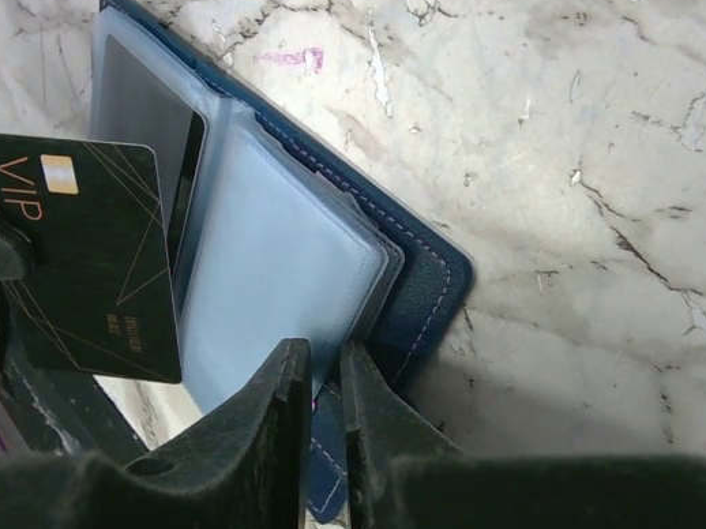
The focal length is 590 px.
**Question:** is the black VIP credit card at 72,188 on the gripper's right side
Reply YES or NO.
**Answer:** NO

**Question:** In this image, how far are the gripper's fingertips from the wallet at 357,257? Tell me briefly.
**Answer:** It measures 2.9 centimeters.

